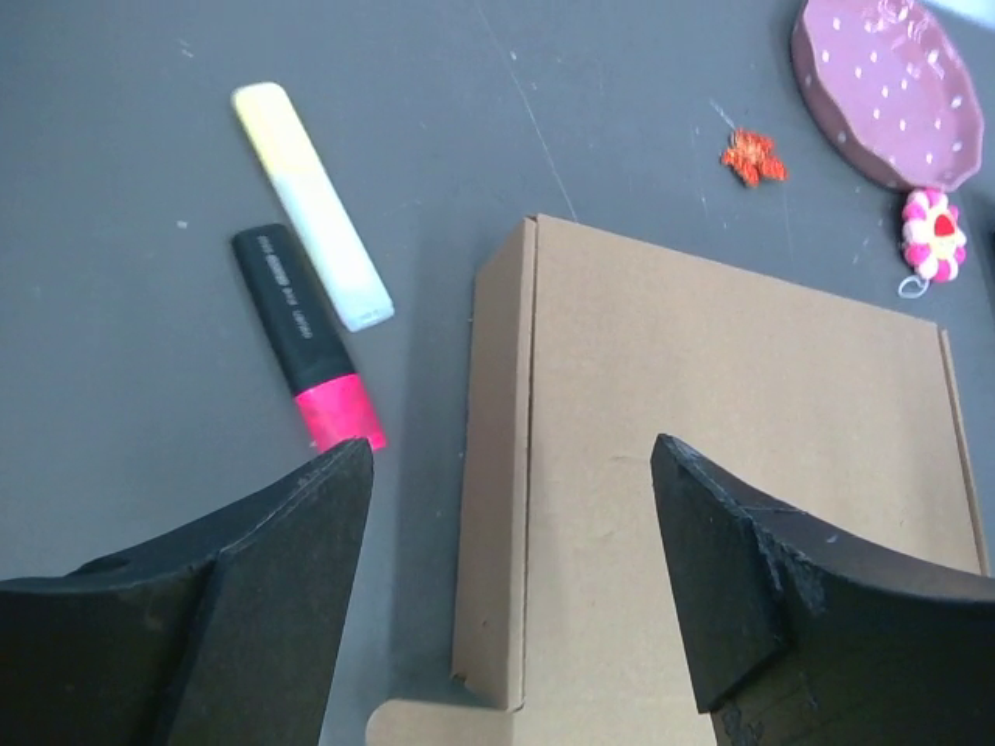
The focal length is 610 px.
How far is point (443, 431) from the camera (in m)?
0.273
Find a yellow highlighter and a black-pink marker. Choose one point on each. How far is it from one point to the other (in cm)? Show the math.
Yellow highlighter: at (308, 198), depth ~ 26.0 cm
Black-pink marker: at (327, 387), depth ~ 24.0 cm
Gap across the image ~ 8.2 cm
Depth gap = 26.0 - 24.0 = 2.0 cm
Straight-line distance = sqrt(gap across the image**2 + depth gap**2) = sqrt(8.2**2 + 2.0**2) = 8.4 cm
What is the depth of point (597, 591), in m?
0.216
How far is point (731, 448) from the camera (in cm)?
25.5
